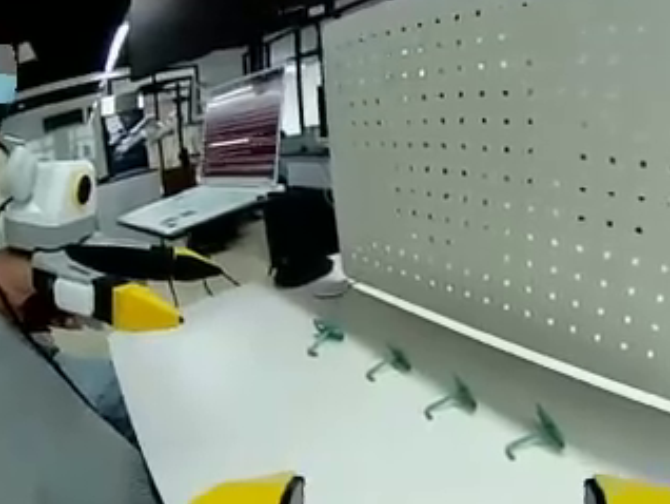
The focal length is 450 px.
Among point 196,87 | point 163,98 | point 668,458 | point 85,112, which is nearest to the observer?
point 668,458

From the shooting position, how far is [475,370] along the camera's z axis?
40.3 centimetres

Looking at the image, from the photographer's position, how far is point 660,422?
0.270m

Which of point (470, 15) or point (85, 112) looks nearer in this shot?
point (470, 15)

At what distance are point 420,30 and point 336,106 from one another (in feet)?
0.592

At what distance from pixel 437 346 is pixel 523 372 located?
10.1 centimetres

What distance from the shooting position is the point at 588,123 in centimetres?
29.2

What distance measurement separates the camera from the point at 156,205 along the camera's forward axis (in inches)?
38.19

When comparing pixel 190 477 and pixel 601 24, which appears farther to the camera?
pixel 190 477

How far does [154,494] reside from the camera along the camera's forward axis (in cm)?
31.0

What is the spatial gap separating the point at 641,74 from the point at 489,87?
14.3cm

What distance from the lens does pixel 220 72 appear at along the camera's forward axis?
4.251 meters

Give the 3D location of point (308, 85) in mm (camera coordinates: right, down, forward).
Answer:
(-404, -2107, 5428)

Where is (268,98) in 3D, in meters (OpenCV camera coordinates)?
(-0.143, -0.306, 0.858)

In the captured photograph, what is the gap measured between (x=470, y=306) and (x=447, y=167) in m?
0.149

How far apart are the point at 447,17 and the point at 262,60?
64.0 cm

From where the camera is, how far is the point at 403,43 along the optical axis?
437 millimetres

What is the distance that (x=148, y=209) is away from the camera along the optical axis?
932 mm

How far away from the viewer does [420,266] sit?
1.670ft

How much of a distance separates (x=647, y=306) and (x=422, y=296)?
0.274 meters

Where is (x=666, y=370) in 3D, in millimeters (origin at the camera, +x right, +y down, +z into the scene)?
(263, 96, 277)

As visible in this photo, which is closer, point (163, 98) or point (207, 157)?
point (207, 157)

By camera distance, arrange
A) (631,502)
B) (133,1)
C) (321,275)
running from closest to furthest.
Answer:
(631,502) → (321,275) → (133,1)
